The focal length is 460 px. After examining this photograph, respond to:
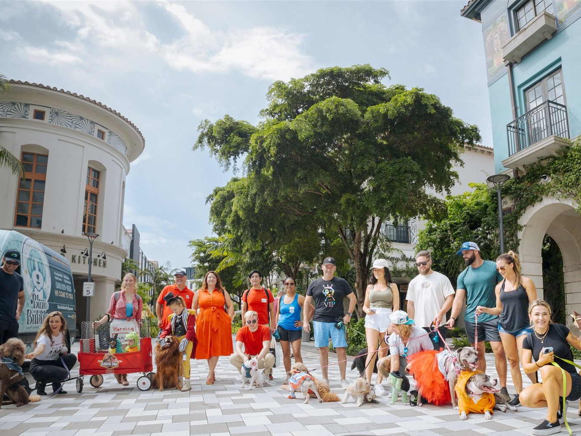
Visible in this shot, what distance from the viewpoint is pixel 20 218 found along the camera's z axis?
2580cm

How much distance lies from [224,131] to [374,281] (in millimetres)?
8999

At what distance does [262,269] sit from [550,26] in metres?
15.1

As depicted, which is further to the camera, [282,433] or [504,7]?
[504,7]

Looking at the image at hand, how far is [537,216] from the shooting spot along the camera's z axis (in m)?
12.9

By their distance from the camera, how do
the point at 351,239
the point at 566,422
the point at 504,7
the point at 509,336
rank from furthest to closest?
the point at 351,239 > the point at 504,7 > the point at 509,336 > the point at 566,422

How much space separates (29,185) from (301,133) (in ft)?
68.7

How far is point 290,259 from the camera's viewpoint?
63.8 feet

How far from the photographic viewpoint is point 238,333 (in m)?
7.62

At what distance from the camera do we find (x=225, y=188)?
1670cm

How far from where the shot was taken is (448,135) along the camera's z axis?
13024 millimetres

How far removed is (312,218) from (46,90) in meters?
19.2

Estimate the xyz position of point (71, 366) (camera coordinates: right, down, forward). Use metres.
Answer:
(-3.42, 2.32, 7.24)

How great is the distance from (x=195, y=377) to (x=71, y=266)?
20524 millimetres

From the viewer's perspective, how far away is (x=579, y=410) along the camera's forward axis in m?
4.62

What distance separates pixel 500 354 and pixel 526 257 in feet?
28.2

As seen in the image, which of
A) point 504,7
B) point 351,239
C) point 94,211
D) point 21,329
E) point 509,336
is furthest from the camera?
point 94,211

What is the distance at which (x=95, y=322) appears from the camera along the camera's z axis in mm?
7412

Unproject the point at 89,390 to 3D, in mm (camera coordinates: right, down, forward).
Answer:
(-3179, 2726, 7323)

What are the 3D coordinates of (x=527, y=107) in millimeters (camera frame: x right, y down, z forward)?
(7206, -3367, 13820)

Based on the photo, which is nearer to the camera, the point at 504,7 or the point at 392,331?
the point at 392,331

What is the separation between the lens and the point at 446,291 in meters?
6.20

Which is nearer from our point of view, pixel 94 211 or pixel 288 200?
pixel 288 200
